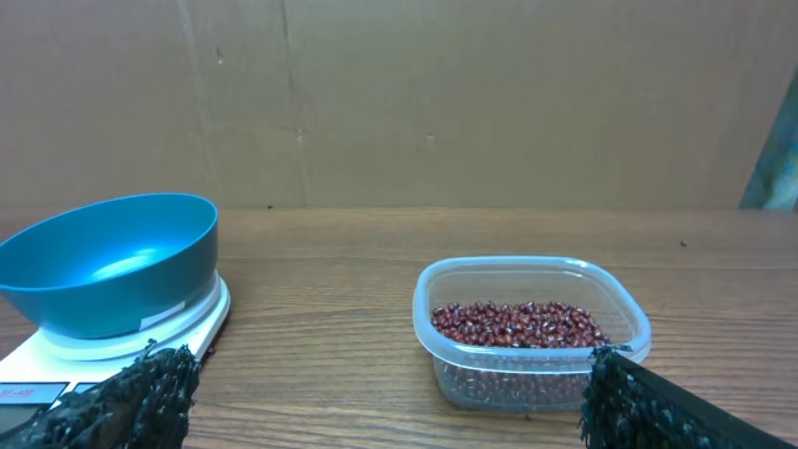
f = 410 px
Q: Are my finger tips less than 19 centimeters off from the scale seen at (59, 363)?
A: No.
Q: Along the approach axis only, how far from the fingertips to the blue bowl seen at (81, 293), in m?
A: Approximately 0.159 meters.
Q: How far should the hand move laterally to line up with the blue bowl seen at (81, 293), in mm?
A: Left: 218 millimeters.
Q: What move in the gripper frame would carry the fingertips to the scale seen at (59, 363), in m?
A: Left: 0.265 meters, down: 0.160 meters and forward: 0.167 meters.
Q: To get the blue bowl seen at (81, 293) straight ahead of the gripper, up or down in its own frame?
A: Down.
